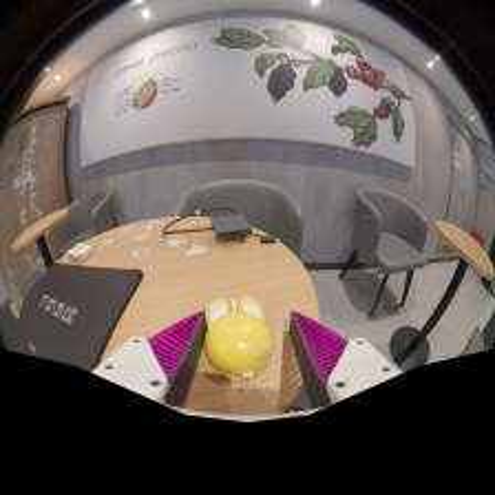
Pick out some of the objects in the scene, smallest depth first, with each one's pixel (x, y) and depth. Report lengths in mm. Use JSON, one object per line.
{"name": "white sticker", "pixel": [140, 253], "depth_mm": 331}
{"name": "white sticker", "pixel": [193, 250], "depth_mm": 344}
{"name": "white sticker", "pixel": [177, 241], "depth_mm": 374}
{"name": "gray chair", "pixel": [266, 206], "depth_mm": 1083}
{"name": "gray chair", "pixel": [390, 235], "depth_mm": 1253}

